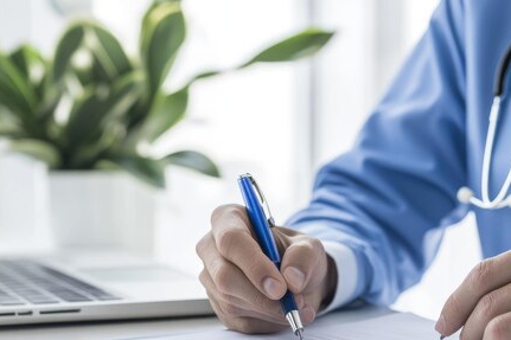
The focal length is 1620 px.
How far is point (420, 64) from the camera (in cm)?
143.5
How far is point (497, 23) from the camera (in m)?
1.36
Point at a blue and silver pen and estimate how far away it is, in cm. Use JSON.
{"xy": [268, 242], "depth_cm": 109.7}
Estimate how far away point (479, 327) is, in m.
0.99
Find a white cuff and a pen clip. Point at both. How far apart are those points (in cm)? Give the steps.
White cuff: at (343, 274), depth ≈ 119.9 cm
Pen clip: at (261, 200), depth ≈ 110.7 cm
Gap in the image plane ≈ 7.6 cm
Depth gap = 119.9 − 110.7 = 9.2 cm
Distance = √(gap in the image plane² + depth gap²) = √(7.6² + 9.2²) = 11.9 cm
